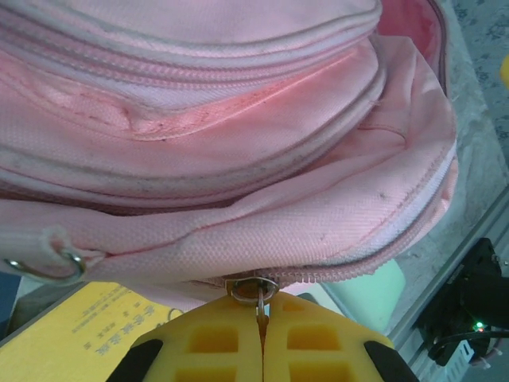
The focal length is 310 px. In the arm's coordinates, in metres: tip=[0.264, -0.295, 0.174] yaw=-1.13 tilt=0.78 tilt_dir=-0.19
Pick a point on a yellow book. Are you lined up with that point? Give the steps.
Yellow book: pixel (82, 338)
Spot straight below the gripper: (159, 271)
Offset right in the image ≈ -0.043 m
Offset up in the image ≈ -0.038 m
Image right, in the arm's axes = (cos(yaw), sin(yaw)) = (cos(-1.13), sin(-1.13)) = (0.427, -0.904)
Image up, in the arm's axes = (-sin(yaw), cos(yaw)) = (0.904, 0.427)
Move = offset right × image right + offset up × image up = -0.043 × (0.427, -0.904) + (-0.038) × (0.904, 0.427) = (-0.053, 0.023) m
New position = tip + move = (0.264, -0.295) + (-0.053, 0.023) = (0.211, -0.272) m
Length of the move = √((-0.053)² + 0.023²) = 0.058 m
Lined up (within 0.02 m)? 0.058 ≥ 0.02, so no
